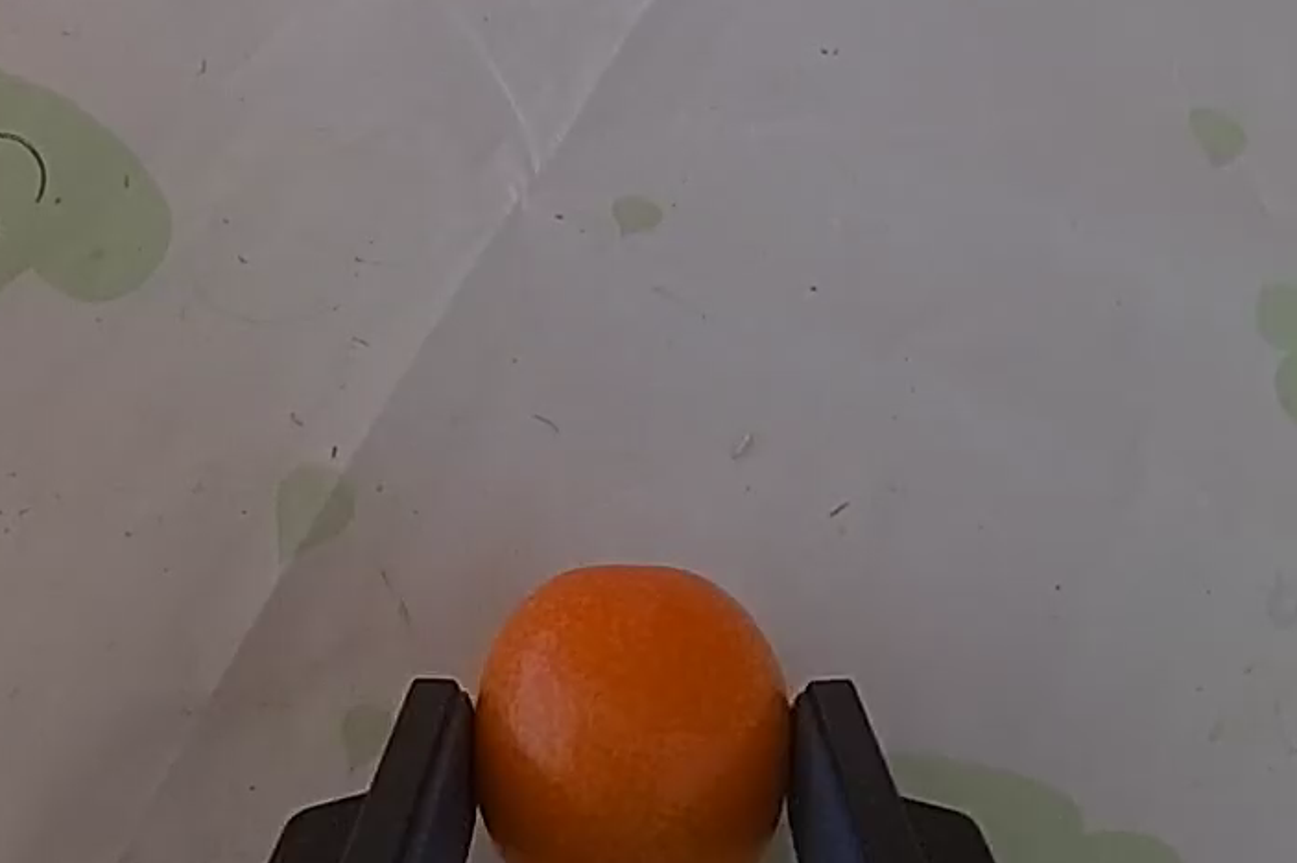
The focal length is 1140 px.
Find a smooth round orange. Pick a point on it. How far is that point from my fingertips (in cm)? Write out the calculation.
Where the fingertips would meet: pixel (639, 723), depth ≈ 12.9 cm
Smooth round orange: pixel (628, 690), depth ≈ 11.0 cm
Forward = object depth - fingertip depth = 11.0 - 12.9 = -1.9 cm
Right of the fingertips ≈ -0.1 cm
Down from the fingertips ≈ -0.9 cm
Straight-line distance = √(forward² + right² + down²) = √((-1.9)² + (-0.1)² + (-0.9)²) = 2.1 cm
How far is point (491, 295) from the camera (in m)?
0.16
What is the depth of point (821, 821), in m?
0.10
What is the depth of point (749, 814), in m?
0.11
